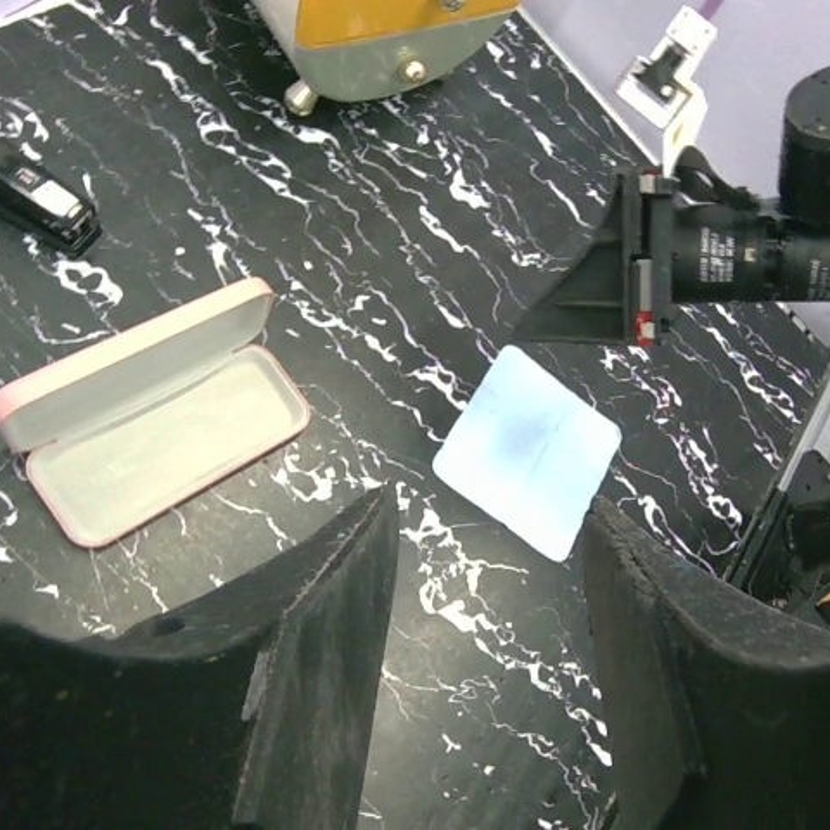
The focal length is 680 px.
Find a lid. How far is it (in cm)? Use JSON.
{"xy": [113, 379], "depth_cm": 37.7}
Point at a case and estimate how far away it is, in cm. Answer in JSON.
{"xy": [147, 415], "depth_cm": 43.6}
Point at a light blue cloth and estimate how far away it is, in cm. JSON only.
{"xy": [528, 450], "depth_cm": 56.2}
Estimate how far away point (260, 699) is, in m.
0.07
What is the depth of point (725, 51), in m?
0.68
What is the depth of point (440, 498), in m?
0.51
